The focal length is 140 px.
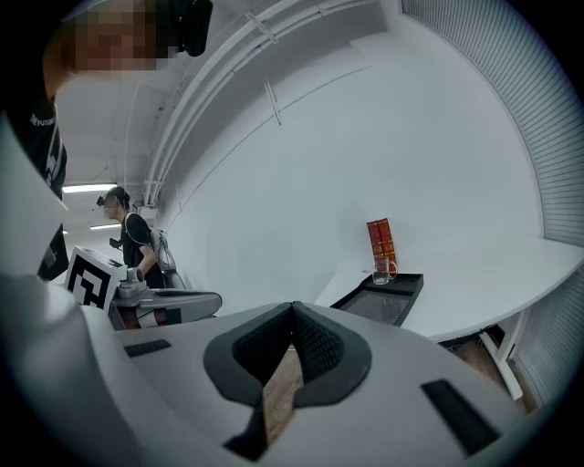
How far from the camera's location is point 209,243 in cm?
172.5

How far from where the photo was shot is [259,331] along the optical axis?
67 millimetres

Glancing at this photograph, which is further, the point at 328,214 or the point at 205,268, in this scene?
the point at 205,268

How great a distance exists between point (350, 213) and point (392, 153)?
44.1 centimetres

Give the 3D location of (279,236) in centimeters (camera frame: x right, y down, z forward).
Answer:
(-10.3, 1.8, 109.6)

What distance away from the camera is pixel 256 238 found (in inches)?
48.36

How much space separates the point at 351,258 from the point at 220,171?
162.4 centimetres

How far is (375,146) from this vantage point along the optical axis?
66.5cm

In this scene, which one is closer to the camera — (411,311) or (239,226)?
(411,311)

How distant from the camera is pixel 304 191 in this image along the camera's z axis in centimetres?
94.0

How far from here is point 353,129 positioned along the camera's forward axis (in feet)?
2.319

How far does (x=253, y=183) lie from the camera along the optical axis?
1.178 m

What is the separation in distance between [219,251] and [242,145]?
124.6 centimetres

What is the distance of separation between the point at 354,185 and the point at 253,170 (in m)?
0.881

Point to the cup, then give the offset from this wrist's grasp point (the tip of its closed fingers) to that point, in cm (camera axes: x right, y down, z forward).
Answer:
[383,269], offset (36.8, 8.6, 37.4)

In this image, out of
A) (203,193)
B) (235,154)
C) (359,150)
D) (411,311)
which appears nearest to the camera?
(411,311)

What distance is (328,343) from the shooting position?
0.197 feet

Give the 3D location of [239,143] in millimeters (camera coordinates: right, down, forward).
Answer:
(-546, -936, 1221)
